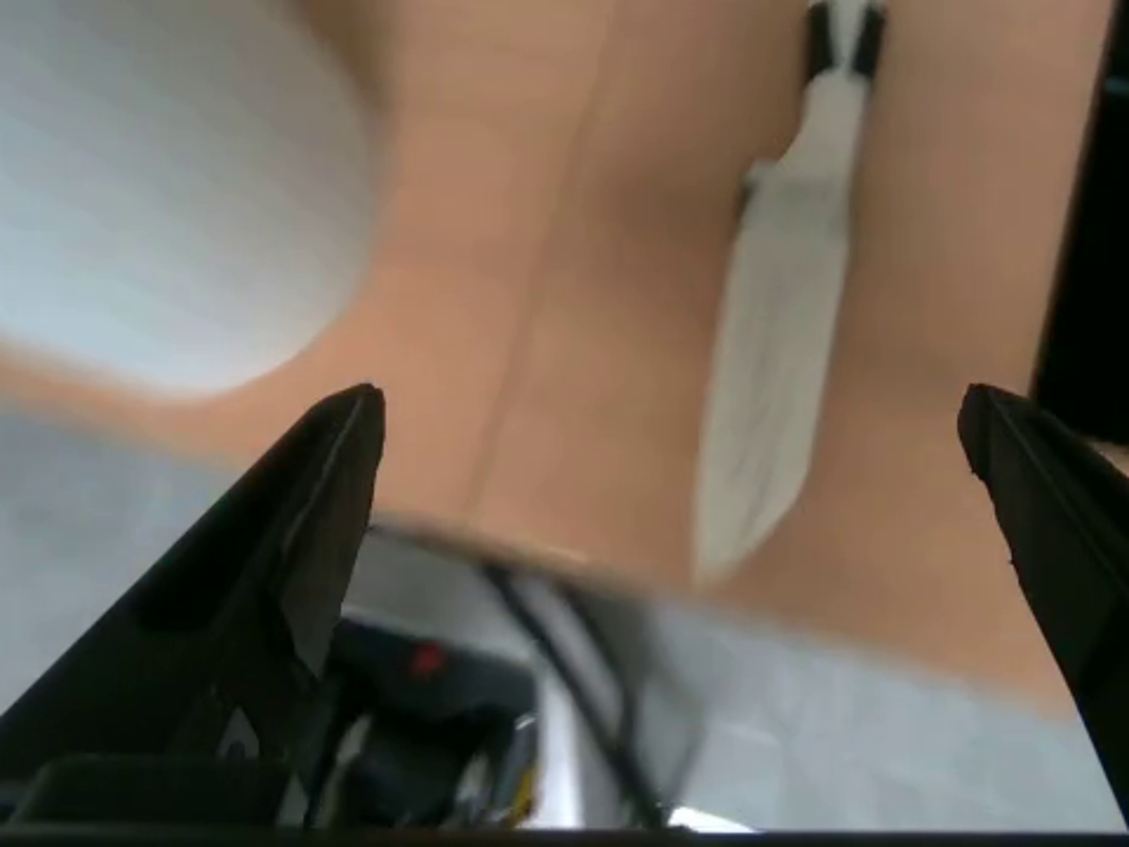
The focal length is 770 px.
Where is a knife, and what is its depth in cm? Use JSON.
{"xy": [789, 377], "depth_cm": 28.7}
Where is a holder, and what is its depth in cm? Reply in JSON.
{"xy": [107, 189], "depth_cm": 21.0}
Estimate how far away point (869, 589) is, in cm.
28.2
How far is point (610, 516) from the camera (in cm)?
29.1
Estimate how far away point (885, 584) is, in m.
0.282
